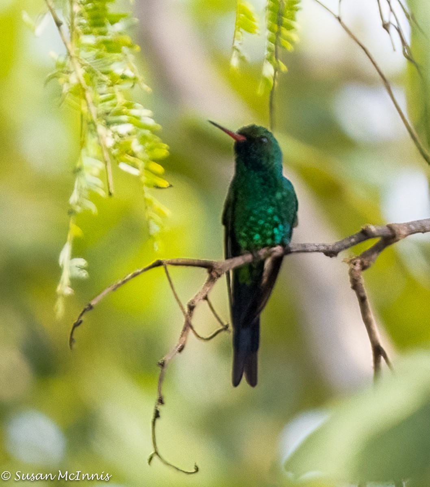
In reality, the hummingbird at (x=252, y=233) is 2.3 cm wide.
